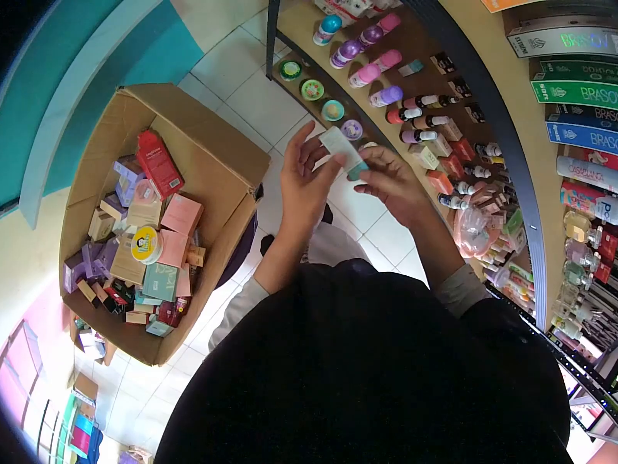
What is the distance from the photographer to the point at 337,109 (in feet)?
2.59

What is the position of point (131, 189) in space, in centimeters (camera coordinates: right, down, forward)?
(-41.2, -10.1, 42.9)

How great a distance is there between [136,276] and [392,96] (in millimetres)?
711

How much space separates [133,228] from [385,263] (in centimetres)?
115.3

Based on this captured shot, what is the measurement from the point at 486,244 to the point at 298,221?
72.1cm

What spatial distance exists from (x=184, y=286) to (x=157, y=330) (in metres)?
0.18

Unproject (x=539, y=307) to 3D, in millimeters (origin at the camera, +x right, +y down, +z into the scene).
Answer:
(609, 198, 383)

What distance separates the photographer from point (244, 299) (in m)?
0.29

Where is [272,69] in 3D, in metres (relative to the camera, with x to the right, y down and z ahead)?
(-0.157, -0.623, 0.755)

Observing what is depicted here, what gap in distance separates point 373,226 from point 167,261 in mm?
973

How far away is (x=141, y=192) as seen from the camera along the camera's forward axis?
44.7cm

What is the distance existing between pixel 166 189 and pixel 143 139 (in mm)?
146

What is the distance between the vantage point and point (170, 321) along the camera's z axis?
1.674 feet

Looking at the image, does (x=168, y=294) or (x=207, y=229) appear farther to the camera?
(x=207, y=229)

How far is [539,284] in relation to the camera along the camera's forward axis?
1.115 feet

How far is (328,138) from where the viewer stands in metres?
0.27

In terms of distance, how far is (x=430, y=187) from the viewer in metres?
0.61

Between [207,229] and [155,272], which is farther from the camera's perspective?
[207,229]

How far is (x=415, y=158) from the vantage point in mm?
555

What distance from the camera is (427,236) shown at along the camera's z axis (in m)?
0.30
